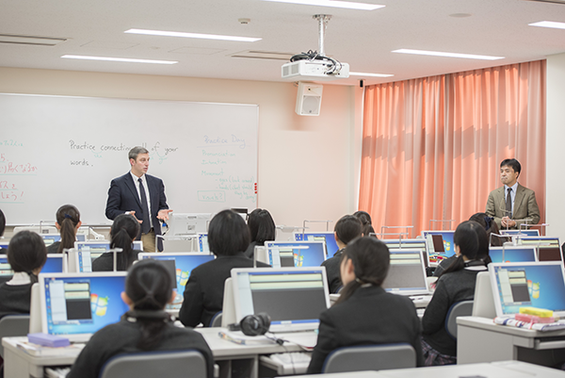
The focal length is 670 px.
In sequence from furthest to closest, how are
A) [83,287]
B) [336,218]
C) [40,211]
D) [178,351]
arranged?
[336,218]
[40,211]
[83,287]
[178,351]

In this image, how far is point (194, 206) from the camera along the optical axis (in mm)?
9438

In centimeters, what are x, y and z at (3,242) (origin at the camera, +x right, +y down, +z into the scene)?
(-222, 43, 531)

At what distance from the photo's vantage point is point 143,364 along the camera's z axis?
2.07m

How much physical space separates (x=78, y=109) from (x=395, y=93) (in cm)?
456

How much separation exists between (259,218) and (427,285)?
1334 mm

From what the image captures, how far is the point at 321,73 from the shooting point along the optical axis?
19.6 ft

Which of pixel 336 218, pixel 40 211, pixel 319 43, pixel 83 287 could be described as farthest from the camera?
pixel 336 218

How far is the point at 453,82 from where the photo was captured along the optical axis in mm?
9109

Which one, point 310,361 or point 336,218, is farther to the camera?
point 336,218

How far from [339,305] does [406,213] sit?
7.62 m

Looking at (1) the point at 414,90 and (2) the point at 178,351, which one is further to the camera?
(1) the point at 414,90

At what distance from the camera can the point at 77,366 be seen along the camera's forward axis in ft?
6.83

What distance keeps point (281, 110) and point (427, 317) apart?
21.8 feet

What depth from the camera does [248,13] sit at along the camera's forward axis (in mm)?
5898

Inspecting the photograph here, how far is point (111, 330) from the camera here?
2086 mm

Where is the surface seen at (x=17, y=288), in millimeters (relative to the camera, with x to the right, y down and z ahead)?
(-1325, 499, 3336)

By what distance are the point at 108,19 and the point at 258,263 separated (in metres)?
3.47

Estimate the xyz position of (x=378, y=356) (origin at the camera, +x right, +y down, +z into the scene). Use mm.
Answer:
(332, 582, 2316)

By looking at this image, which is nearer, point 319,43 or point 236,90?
point 319,43

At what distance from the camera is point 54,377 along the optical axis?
2389 mm

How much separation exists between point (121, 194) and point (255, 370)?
149 inches

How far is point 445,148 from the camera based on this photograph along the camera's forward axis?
9.19 meters
